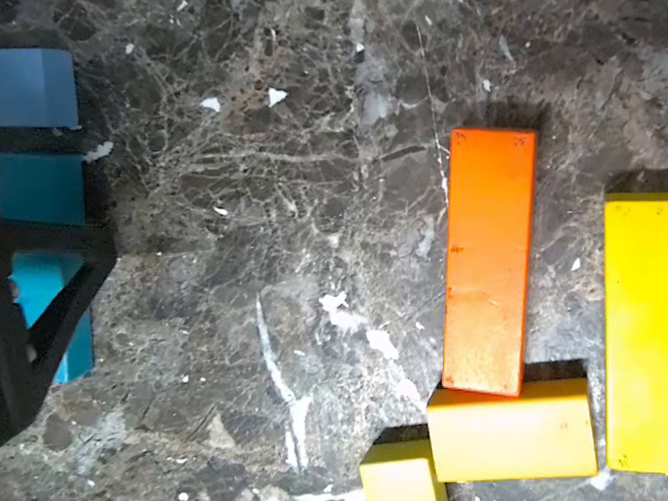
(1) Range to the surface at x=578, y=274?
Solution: 203 mm
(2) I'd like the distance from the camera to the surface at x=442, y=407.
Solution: 220 mm
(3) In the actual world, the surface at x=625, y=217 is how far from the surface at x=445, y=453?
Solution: 106 mm
